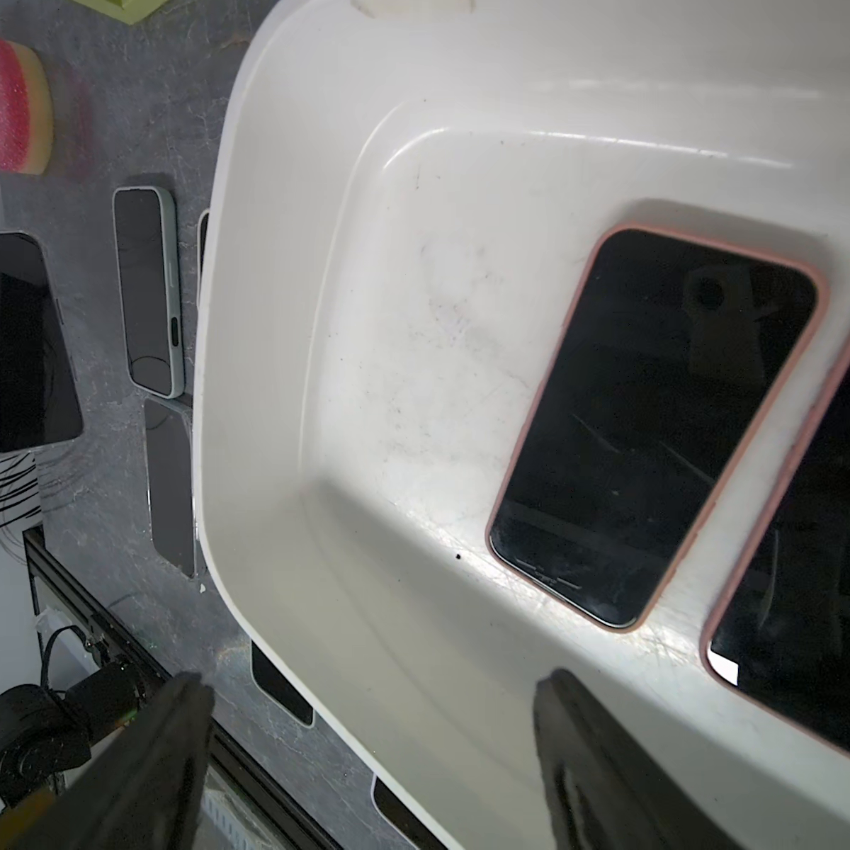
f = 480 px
The approach-axis offset between the TCP and the phone at pixel x=143, y=205 is 327 mm.
Measured against the claw, the phone at pixel x=143, y=205 lies left.
